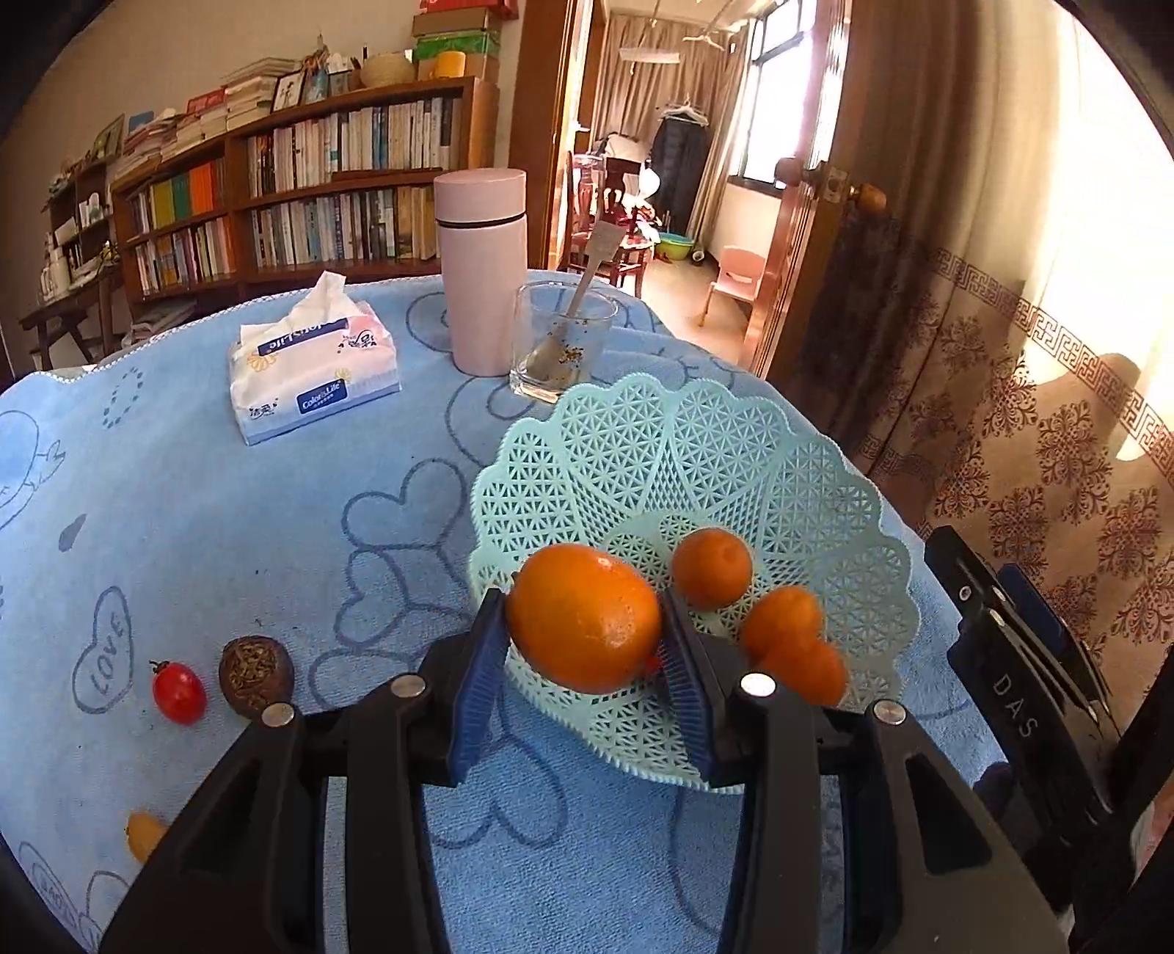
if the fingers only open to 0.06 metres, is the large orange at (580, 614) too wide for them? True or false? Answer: false
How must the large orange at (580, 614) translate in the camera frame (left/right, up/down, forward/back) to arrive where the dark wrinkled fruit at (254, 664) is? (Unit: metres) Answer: left: 0.138 metres, down: 0.046 metres and forward: 0.043 metres
